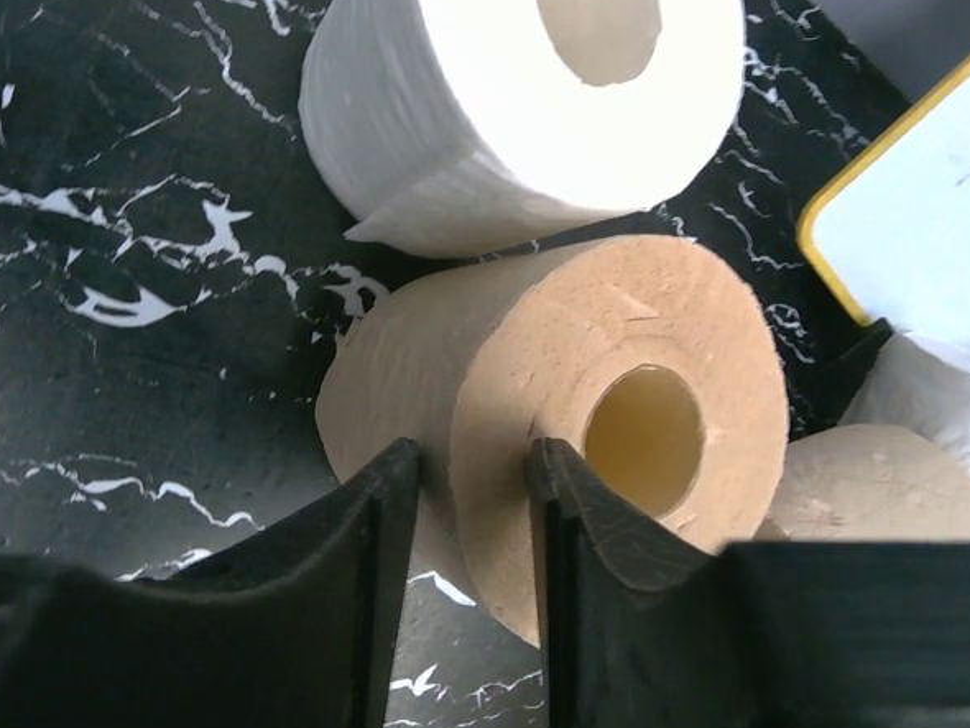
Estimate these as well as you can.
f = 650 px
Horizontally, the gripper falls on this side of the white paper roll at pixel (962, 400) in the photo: left
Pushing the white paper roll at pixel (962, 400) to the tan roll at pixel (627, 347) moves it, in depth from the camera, closer
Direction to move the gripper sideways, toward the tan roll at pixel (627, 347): right.
